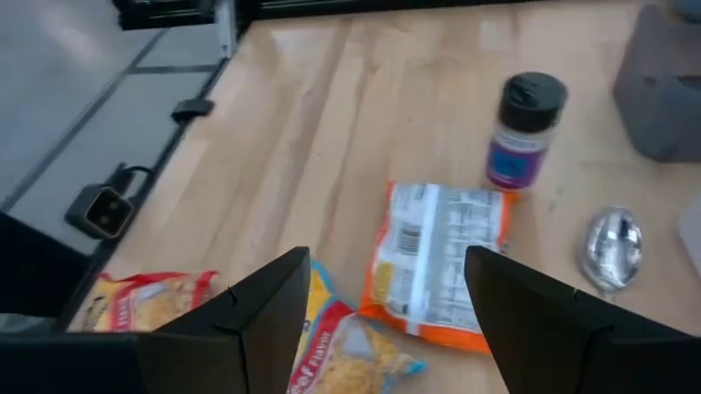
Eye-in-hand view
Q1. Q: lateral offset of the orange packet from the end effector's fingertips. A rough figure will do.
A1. 0.05 m to the right.

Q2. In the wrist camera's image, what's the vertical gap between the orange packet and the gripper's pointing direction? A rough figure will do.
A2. 0.09 m down.

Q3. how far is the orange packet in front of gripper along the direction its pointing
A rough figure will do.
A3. 0.13 m.

